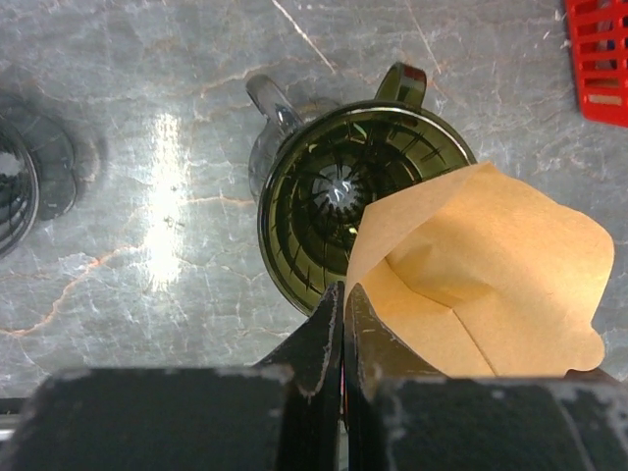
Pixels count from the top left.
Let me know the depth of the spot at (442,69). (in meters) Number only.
0.343
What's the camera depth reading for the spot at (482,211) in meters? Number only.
0.153
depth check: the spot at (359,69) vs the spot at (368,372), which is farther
spot at (359,69)
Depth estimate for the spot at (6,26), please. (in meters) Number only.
0.296
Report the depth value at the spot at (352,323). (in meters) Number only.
0.100
